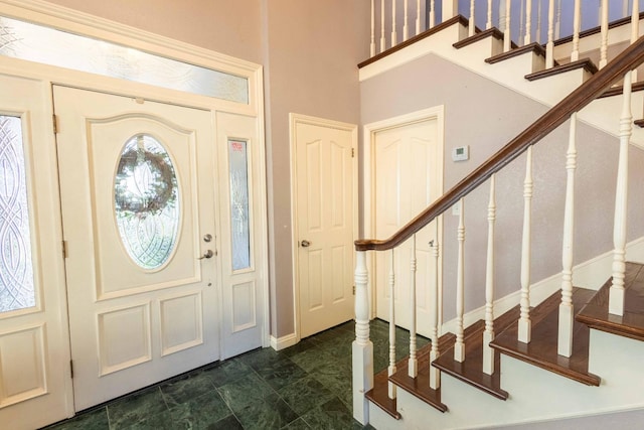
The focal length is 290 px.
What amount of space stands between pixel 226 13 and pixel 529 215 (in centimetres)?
245

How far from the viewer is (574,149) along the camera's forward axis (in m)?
0.96

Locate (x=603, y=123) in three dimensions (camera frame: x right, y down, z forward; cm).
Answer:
(163, -53, 169)

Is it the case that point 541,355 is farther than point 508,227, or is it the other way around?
point 508,227

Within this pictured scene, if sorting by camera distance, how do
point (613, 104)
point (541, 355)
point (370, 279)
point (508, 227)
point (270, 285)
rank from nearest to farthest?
point (541, 355) → point (613, 104) → point (508, 227) → point (270, 285) → point (370, 279)

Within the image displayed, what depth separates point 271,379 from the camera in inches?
83.3

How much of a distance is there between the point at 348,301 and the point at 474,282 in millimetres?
1242

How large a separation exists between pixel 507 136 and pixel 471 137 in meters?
0.24

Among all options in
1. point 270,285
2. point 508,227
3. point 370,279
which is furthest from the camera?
point 370,279

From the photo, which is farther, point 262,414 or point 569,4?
point 569,4

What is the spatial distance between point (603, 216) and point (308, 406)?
2152mm

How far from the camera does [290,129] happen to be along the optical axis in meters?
2.51

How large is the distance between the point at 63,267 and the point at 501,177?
114 inches

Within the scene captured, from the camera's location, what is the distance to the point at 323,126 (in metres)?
2.73

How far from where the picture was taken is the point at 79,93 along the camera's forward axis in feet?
5.71

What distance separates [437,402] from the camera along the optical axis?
1389mm

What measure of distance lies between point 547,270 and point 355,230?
1.58 m

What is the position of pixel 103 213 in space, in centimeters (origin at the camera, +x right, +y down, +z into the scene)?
(-138, -1, 184)

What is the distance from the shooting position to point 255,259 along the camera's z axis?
2479 mm

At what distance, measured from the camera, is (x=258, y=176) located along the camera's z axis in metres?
2.45

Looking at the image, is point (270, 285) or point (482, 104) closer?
point (482, 104)

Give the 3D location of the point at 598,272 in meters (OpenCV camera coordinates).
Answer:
(1.70, 0.35, 1.80)

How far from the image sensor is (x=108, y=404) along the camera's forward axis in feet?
6.15
